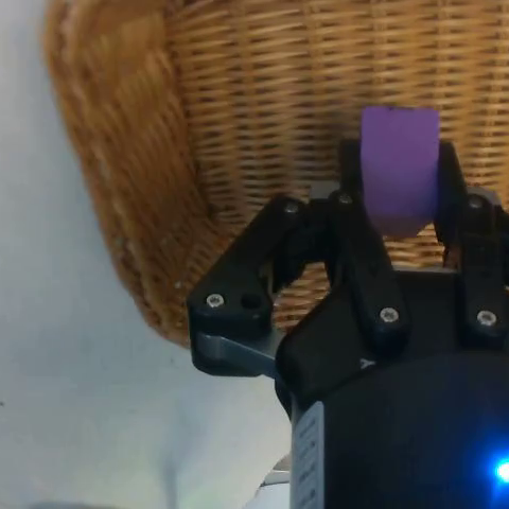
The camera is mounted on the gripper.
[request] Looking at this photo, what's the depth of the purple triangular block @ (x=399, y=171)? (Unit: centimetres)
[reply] approximately 20.7 centimetres
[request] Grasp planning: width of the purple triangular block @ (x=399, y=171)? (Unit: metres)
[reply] approximately 0.025 metres
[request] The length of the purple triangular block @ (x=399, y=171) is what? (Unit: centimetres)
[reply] approximately 4.2 centimetres
